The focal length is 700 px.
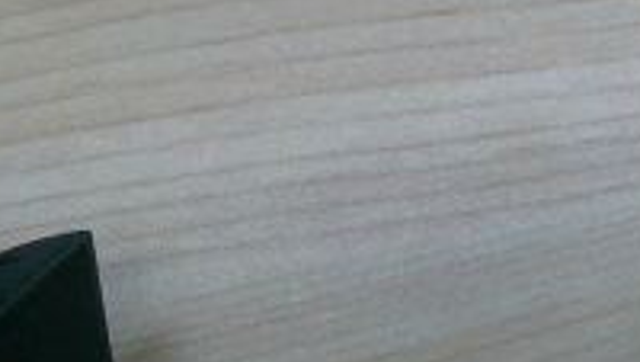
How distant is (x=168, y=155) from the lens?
0.118 metres

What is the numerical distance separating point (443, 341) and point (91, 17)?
0.284 feet

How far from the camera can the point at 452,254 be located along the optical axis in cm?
10.5

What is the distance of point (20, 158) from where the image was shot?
12.0 centimetres

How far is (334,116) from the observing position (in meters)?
0.119

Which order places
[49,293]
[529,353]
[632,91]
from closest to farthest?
[49,293] → [529,353] → [632,91]

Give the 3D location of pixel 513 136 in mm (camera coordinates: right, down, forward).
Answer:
(32, -7, 114)

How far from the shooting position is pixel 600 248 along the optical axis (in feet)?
0.339

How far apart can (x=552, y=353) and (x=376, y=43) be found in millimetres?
62

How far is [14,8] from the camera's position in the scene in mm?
137

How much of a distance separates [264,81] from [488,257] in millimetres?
49

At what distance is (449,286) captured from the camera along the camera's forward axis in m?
0.102

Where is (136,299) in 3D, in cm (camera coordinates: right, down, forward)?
(-2.7, 1.8, 10.6)

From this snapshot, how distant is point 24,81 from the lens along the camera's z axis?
0.128 m

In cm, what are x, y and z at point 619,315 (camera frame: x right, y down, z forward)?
(4.4, 2.0, 9.8)

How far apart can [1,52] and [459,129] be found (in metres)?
0.082

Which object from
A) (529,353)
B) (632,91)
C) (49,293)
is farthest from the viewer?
(632,91)

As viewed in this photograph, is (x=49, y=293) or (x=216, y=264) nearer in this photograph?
(x=49, y=293)

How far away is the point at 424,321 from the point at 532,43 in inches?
2.20

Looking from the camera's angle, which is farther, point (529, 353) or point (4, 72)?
point (4, 72)

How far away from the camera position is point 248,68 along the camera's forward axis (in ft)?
0.412

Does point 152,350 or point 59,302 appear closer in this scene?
point 59,302

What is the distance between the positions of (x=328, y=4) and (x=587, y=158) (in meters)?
0.054
